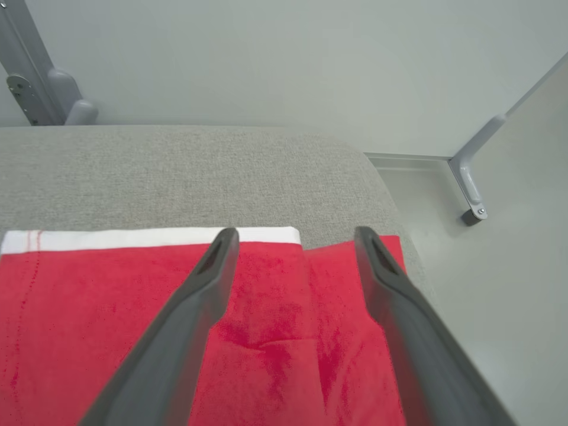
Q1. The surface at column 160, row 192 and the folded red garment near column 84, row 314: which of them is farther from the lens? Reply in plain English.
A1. The surface at column 160, row 192, I'd say.

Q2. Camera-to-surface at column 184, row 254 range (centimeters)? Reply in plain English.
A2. 19.6 centimetres, roughly.

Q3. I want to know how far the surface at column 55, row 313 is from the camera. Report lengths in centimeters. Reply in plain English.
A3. Roughly 16.8 centimetres from the viewpoint.

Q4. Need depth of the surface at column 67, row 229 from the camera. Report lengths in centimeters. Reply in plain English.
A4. Roughly 20.6 centimetres from the viewpoint.

